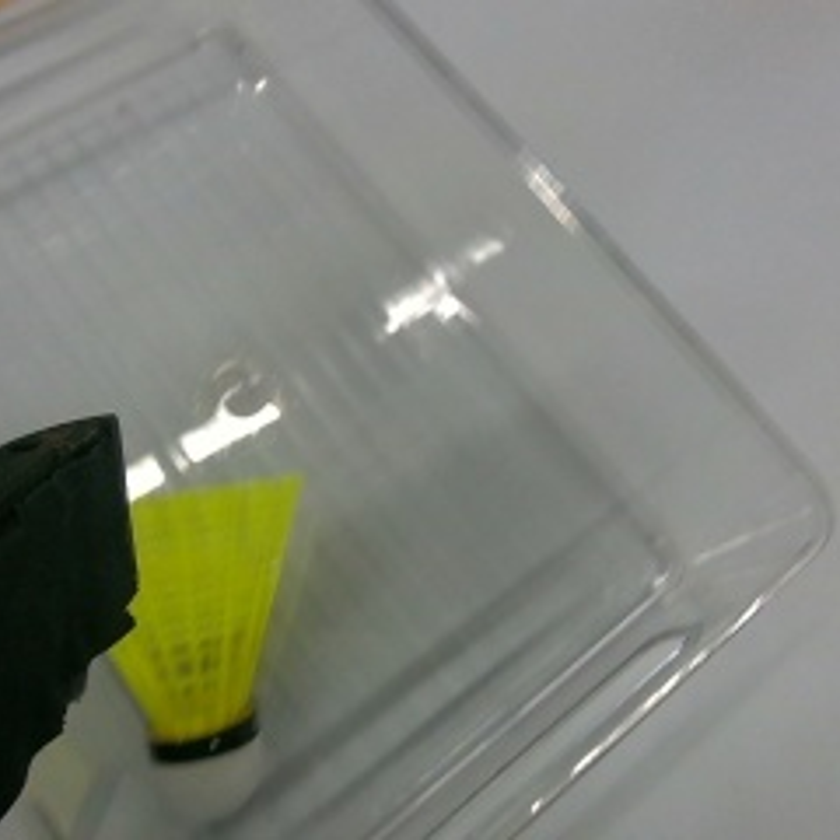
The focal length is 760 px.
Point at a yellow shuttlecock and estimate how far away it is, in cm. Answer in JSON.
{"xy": [215, 530], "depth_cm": 20.5}
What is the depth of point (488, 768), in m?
0.21
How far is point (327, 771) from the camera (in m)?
0.20
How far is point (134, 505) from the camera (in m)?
0.21
